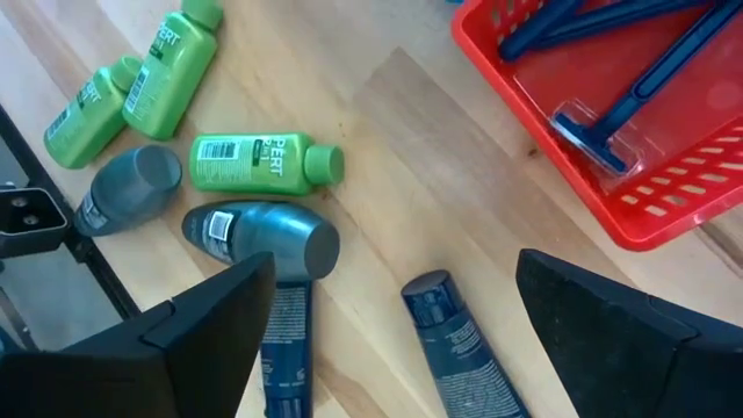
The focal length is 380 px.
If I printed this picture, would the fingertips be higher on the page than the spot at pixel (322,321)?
yes
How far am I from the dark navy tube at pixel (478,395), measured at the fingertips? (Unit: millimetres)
127
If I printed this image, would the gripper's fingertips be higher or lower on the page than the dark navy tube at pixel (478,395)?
higher
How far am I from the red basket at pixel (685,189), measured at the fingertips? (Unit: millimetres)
118
